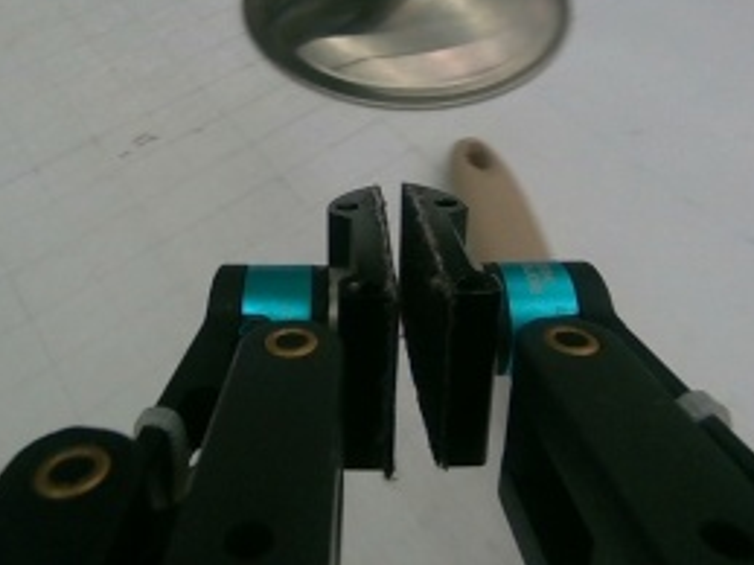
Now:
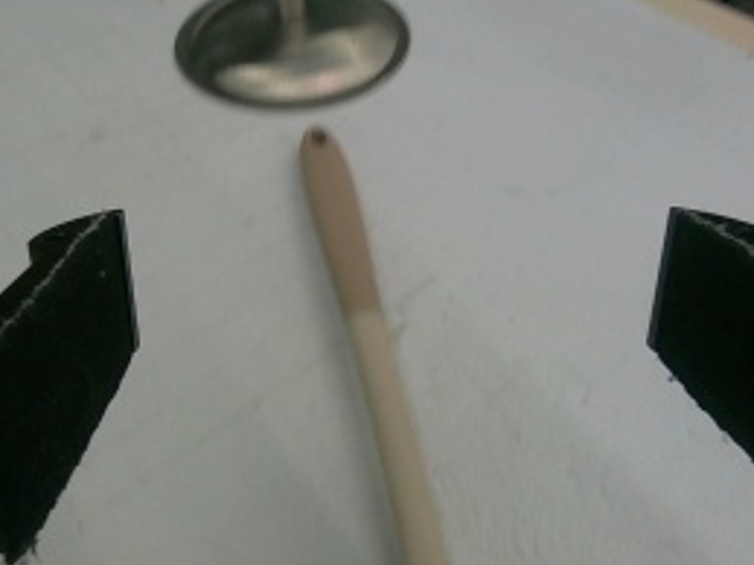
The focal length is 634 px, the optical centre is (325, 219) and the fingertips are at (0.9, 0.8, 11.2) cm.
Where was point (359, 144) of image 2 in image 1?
[528, 165]
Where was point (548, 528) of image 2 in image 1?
out of view
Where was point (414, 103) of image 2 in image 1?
[594, 107]
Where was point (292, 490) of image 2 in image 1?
out of view
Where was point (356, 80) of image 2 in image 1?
[504, 67]
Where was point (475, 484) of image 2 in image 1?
out of view
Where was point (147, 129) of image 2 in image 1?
[214, 130]
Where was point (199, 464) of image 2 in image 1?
out of view
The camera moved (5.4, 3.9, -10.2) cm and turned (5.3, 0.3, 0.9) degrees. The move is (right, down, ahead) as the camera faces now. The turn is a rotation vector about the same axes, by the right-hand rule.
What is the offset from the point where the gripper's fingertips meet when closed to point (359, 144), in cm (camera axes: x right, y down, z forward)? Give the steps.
Match in image 1: (528, 165)
Lens distortion: small
Without the rotation = (528, 165) rotated by (-5.3, -0.3, -0.9) degrees = (523, 221)
Disparity in x = 523 - 359 = 164 px
Pixels from centre = 523 - 325 = 198 px
Depth = (focal length × move right - pixels from centre × move ahead) / disparity = (634 × 5.4 - 198 × (-10.2)) / 164 = (3423.6 - (-2019.6)) / 164 = 5443.2 / 164 = 33.2 cm
Right of the camera = (x - centre x) × depth / focal length = (359 - 325) × 33.2 / 634 = 1.8 cm
Down from the camera = (y - centre y) × depth / focal length = (144 - 219) × 33.2 / 634 = -3.9 cm
From the fingertips = (right, down, depth) - fingertips = (1.8, -3.9, 33.2) - (0.9, 0.8, 11.2) = (0.9, -4.7, 22.0) cm
Between the fingers? no
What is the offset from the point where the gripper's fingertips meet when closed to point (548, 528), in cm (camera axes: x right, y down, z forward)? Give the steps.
Match in image 1: out of view, so can't triangulate
Estimated depth ≈ 20.8 cm
Right of the camera = (x - centre x) × depth / focal length = (548 - 325) × 20.8 / 634 = 7.3 cm
Down from the camera = (y - centre y) × depth / focal length = (528 - 219) × 20.8 / 634 = 10.1 cm
From the fingertips = (right, down, depth) - fingertips = (7.3, 10.1, 20.8) - (0.9, 0.8, 11.2) = (6.4, 9.3, 9.6) cm
Between the fingers? no
